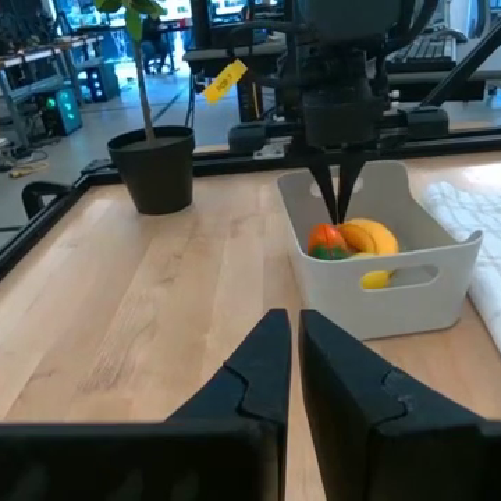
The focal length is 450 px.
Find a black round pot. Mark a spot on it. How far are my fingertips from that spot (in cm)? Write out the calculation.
Where the fingertips would meet: at (297, 333), depth ≈ 11.0 cm
Black round pot: at (155, 164), depth ≈ 58.6 cm
Ahead = object depth − fingertip depth = 58.6 − 11.0 = 47.6 cm
Right of the fingertips ≈ -14.0 cm
Down from the fingertips ≈ -13.6 cm
Distance = √(ahead² + right² + down²) = √(47.6² + (-14.0)² + (-13.6)²) = 51.4 cm
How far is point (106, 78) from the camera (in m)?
5.145
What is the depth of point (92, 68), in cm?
506.3
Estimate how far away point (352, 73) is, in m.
0.337
